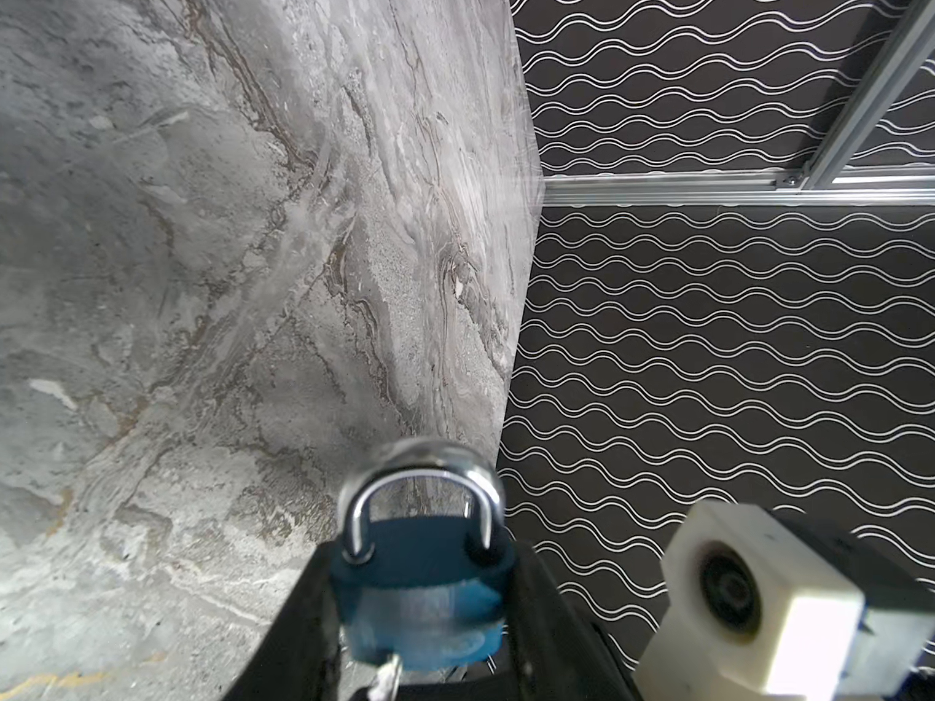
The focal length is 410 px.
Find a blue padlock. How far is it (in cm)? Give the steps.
Position in the image: (421, 572)
Edges: (410, 669), (437, 440)
Size in the image = sqrt((437 - 410)^2 + (669 - 440)^2) = 231 px
Real size: about 4.4 cm
Depth = focal length * real size / size in the image = 410 * 4.4 / 231 = 7.8 cm
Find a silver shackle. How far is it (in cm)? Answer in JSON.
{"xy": [412, 457], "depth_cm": 7.4}
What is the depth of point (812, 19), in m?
0.447
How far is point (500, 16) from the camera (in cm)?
43.9
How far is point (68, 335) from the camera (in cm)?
12.6
